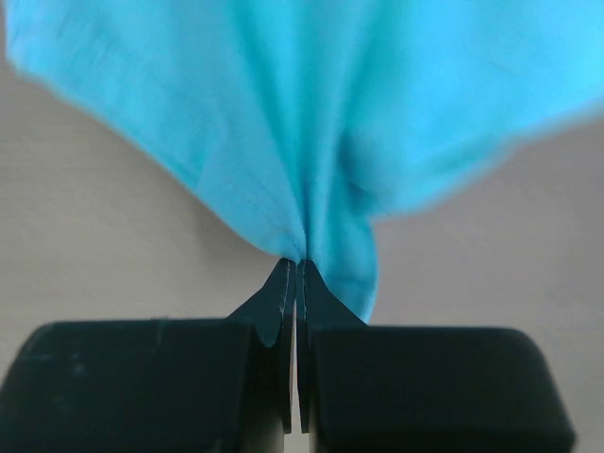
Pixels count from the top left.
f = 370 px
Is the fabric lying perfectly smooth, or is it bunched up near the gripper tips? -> It is bunched up into folds near the gripper tips.
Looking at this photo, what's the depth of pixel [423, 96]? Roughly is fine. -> 5 inches
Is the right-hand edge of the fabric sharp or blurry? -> Blurry
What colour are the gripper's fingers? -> The gripper's fingers are black.
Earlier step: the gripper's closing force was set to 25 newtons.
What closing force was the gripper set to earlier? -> The gripper's closing force was set to 25 newtons.
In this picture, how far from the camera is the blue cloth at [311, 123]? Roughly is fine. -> 5 inches
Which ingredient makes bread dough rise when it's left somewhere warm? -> Yeast
